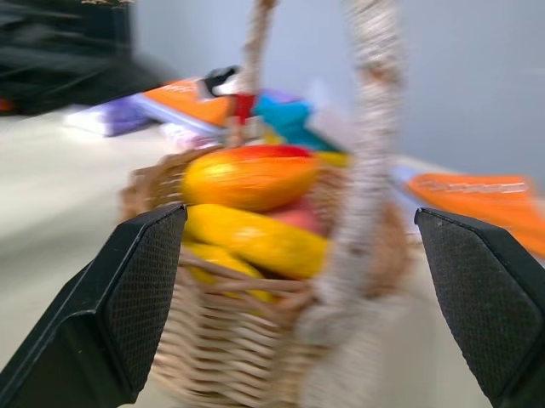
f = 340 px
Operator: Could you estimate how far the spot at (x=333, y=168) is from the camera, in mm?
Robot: 303 millimeters
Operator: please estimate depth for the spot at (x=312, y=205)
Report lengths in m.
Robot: 0.314 meters
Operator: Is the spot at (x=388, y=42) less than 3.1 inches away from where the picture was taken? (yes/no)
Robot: no
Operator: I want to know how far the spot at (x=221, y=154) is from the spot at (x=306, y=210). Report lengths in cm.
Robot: 8.9 centimeters
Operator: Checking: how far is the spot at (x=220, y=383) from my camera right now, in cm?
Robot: 18.2 centimeters
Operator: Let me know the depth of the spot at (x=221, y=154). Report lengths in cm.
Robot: 27.3 centimeters
